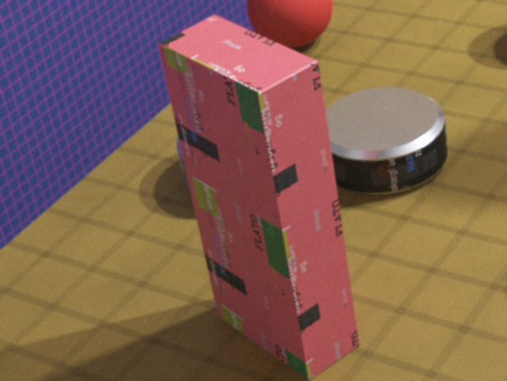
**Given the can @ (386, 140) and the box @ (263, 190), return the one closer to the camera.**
The box.

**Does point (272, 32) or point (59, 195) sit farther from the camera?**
Point (59, 195).

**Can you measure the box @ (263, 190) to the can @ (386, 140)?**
About 200 mm.

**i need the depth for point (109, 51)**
About 1191 mm.

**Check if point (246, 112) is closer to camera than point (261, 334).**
Yes.

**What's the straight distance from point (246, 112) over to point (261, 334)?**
About 159 mm.

